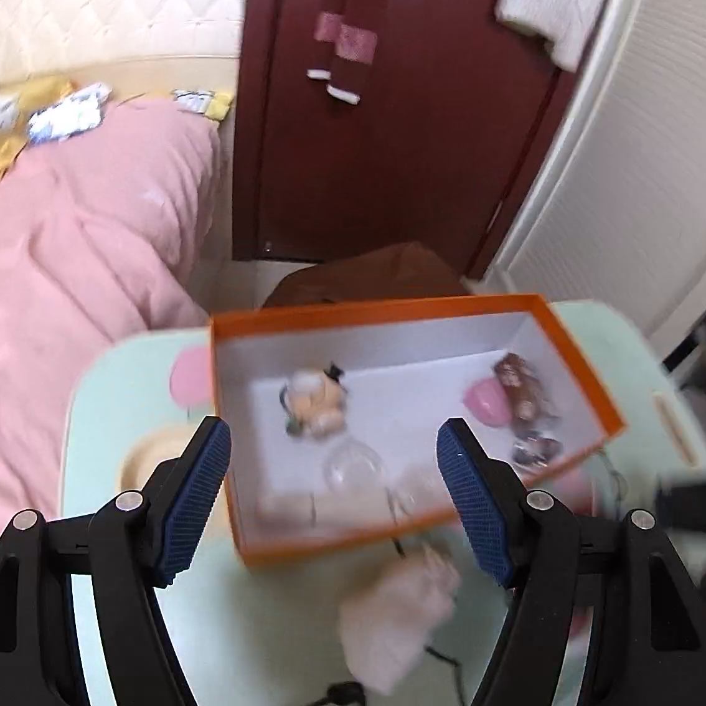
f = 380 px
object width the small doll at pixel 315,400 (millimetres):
38
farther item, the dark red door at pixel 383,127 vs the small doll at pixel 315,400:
dark red door
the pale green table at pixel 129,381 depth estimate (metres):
0.242
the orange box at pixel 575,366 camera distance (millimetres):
239
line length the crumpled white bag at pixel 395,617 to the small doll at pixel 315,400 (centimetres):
13.0
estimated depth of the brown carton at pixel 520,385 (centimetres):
24.6
